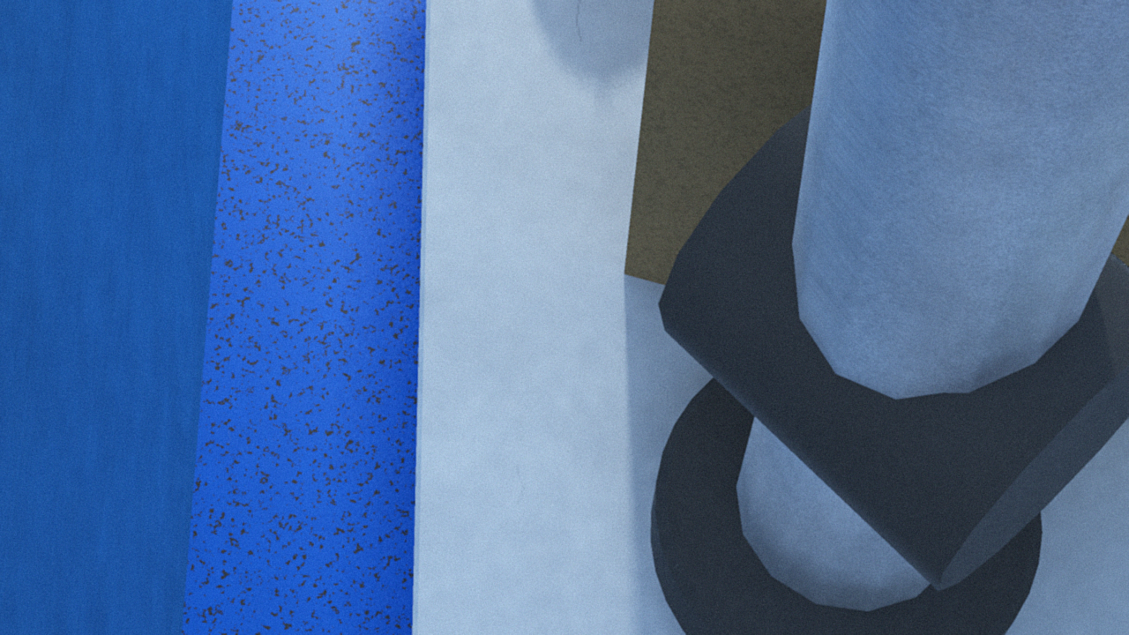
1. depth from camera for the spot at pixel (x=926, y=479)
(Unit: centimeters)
54.2cm.
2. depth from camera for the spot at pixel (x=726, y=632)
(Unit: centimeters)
68.9cm.
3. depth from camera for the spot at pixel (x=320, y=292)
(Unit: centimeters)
158.6cm.
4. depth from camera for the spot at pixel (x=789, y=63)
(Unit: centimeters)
64.6cm.
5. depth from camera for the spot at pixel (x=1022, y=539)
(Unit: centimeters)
70.7cm.
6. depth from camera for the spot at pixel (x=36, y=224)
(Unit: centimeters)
99.5cm.
